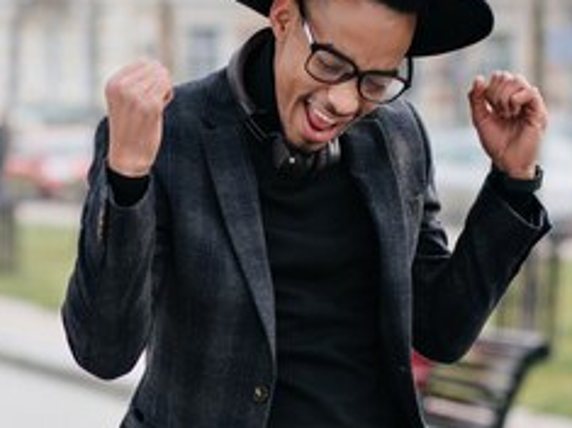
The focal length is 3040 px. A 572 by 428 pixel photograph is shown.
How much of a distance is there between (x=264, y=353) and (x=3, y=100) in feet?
224

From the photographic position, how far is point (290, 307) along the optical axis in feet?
13.8

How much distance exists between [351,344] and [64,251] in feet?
104

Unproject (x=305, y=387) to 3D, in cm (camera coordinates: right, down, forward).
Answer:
(3, 24, 419)

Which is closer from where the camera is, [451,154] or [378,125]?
[378,125]

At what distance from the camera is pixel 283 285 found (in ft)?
13.8

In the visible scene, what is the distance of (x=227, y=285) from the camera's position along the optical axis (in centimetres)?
415

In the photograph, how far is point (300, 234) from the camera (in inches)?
167

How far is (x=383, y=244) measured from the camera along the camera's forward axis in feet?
13.8

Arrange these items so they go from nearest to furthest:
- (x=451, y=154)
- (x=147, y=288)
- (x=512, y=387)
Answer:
(x=147, y=288) → (x=512, y=387) → (x=451, y=154)

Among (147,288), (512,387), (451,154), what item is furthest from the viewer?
(451,154)

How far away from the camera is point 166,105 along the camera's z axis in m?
4.13

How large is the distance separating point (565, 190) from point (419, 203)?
3467 centimetres

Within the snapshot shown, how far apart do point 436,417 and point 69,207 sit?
40022 millimetres

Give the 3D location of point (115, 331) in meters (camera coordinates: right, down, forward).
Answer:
(-0.23, 0.16, 4.03)

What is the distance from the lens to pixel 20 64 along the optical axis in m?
72.4

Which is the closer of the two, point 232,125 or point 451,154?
point 232,125

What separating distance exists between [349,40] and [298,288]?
367 mm

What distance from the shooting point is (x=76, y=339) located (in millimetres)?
4091

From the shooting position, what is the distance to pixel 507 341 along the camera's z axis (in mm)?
12471

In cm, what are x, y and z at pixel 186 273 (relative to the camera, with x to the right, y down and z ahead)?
(-14, 8, 419)

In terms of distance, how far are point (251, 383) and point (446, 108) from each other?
6401cm
